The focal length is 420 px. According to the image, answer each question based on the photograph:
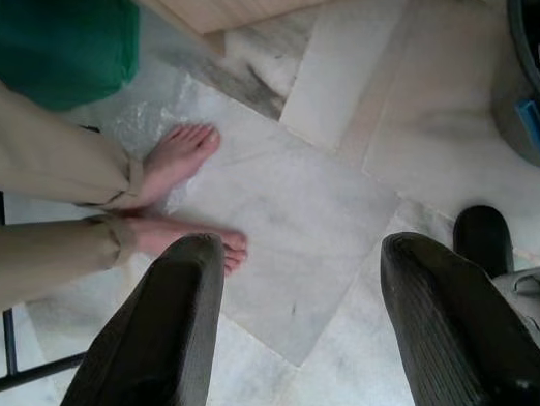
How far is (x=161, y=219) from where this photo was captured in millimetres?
681

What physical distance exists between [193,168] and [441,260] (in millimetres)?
635

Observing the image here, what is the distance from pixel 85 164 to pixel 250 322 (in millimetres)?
353

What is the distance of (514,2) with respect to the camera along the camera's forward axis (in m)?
0.305

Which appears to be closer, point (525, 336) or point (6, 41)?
point (525, 336)

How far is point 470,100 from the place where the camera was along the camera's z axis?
1.885 ft

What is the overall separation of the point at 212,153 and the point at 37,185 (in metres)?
0.312

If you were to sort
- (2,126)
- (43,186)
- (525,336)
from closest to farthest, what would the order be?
(525,336) → (2,126) → (43,186)

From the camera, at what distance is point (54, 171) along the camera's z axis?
418 mm

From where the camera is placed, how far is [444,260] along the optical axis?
0.255ft

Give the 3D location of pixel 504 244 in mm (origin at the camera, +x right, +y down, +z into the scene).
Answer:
(302, 54, 534)

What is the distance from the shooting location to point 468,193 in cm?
57.1

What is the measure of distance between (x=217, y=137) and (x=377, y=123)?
25.3 cm

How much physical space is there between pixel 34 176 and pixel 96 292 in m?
0.419

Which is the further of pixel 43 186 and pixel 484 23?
pixel 484 23

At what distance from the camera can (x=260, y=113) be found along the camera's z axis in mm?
674

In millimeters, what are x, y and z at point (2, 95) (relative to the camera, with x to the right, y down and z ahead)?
(-210, -84, 332)

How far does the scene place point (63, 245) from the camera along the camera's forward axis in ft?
1.607

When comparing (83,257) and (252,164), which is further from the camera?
(252,164)

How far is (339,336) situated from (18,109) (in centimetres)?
49.1

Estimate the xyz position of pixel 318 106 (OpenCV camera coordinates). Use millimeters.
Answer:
(73, -147, 644)

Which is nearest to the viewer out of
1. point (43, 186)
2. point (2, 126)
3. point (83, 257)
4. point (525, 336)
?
point (525, 336)

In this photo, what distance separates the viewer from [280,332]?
64.2cm
